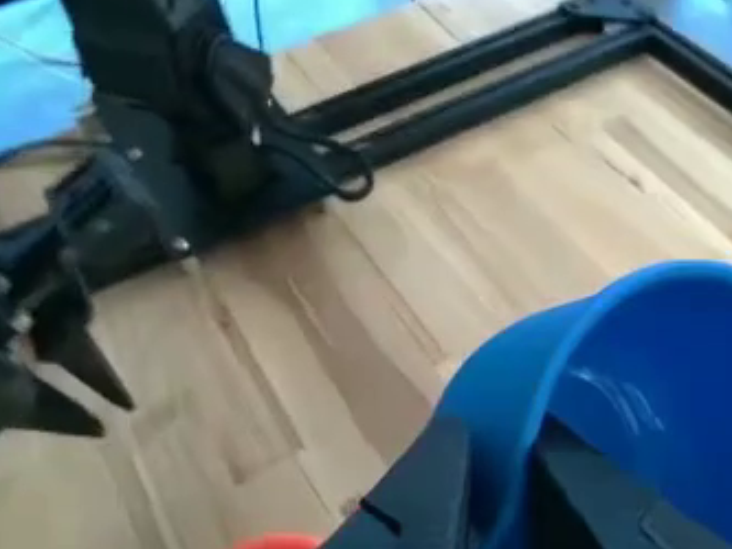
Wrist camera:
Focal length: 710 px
[INFO] camera range to the spot at pixel (328, 383): 0.429 meters
[INFO] the spot at pixel (344, 194) range from camera: 0.502 meters
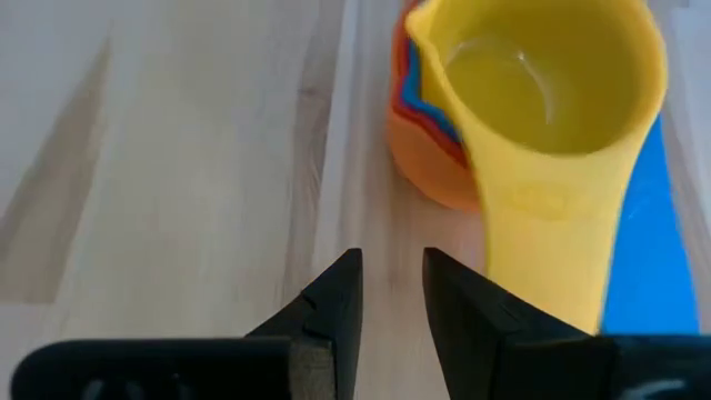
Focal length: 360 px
[INFO] camera range to the spot at pixel (203, 243): 0.144 meters
[INFO] the spot at pixel (99, 117) range from camera: 0.155 meters
